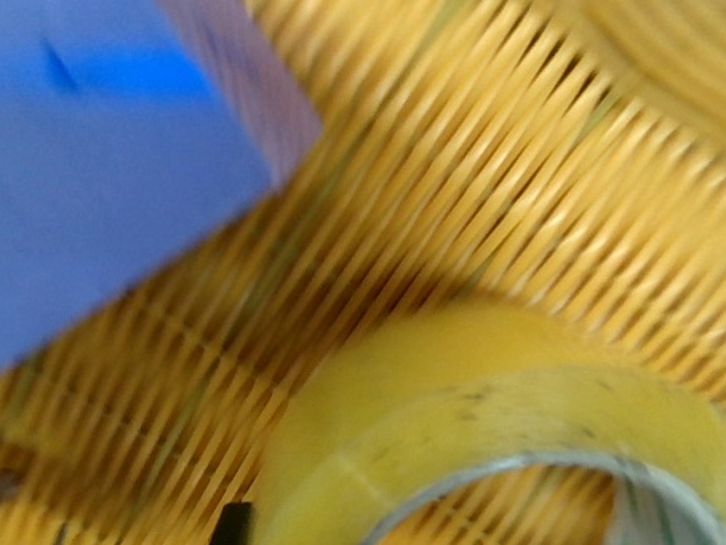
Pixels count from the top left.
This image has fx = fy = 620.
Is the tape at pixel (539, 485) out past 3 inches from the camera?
Yes.
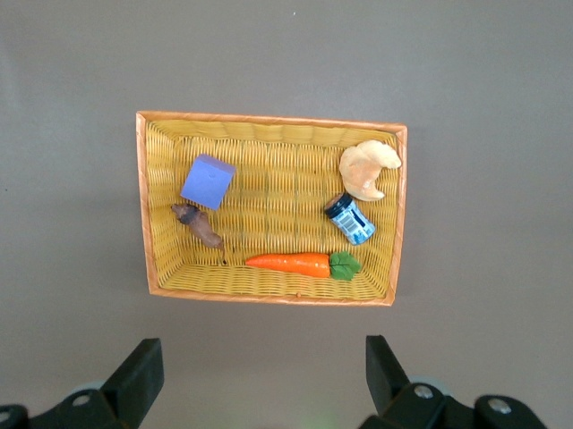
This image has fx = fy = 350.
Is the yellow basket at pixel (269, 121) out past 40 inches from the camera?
No.
